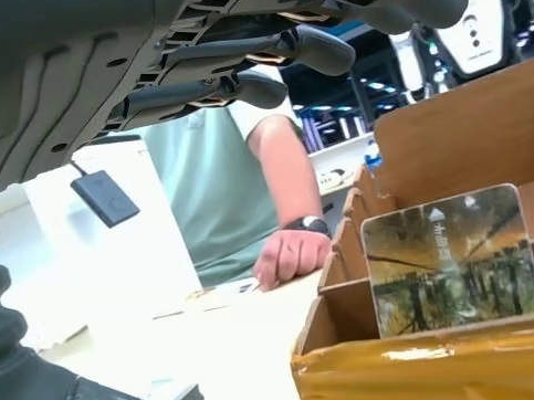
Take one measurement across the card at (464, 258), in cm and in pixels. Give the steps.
Physical span ≈ 5.3 cm
Edge pixels: (370, 278), (529, 246)
Apparent span = √((529 - 370)² + (278 - 246)²) = 162 px
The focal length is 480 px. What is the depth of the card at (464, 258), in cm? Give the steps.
Distance = focal length × physical span / apparent span = 480 × 5.3 / 162 = 15.7 cm
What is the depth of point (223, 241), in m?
0.947
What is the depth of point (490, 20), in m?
1.993
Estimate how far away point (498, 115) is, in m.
0.253
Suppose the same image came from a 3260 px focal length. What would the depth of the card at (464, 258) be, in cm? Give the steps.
Distance = focal length × physical span / apparent span = 3260 × 5.3 / 162 = 106.7 cm
